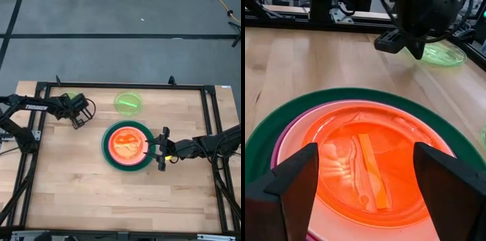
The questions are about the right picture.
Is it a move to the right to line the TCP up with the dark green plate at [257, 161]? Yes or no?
no
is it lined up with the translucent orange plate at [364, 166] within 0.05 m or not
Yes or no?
no
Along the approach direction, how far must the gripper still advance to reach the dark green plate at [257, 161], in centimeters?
9 cm
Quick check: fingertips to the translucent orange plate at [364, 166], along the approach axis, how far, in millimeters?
108 mm
